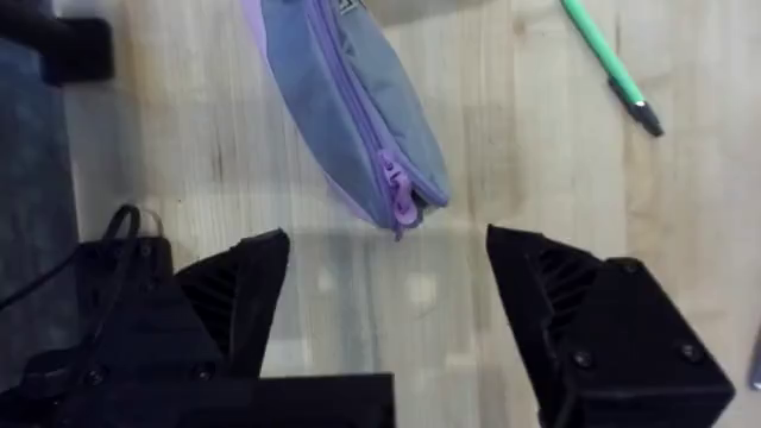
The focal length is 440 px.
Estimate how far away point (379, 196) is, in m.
0.267
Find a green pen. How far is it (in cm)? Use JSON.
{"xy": [622, 83], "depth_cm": 36.0}
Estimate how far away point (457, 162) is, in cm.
36.1
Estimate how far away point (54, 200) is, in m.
1.169
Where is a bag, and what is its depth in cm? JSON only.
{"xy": [347, 90], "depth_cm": 25.6}
